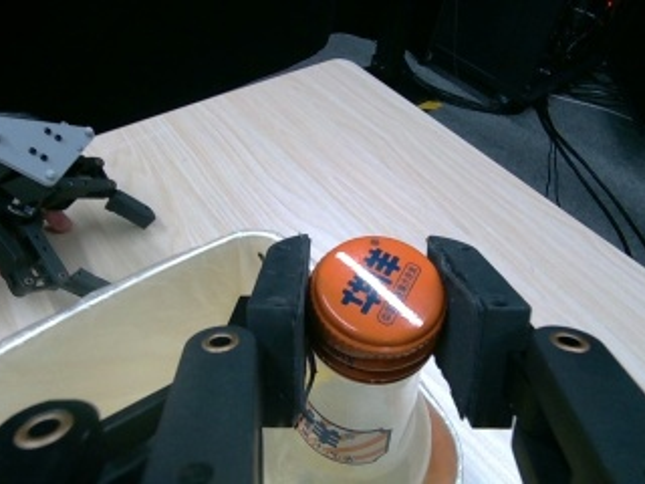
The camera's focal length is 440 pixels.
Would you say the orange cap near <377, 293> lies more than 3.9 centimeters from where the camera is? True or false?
true

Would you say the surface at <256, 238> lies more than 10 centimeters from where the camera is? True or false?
true

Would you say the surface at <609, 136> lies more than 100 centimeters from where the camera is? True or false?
true

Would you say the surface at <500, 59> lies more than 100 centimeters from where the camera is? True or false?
true

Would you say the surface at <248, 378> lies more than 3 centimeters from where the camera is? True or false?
true

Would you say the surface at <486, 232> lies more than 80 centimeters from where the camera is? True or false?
false

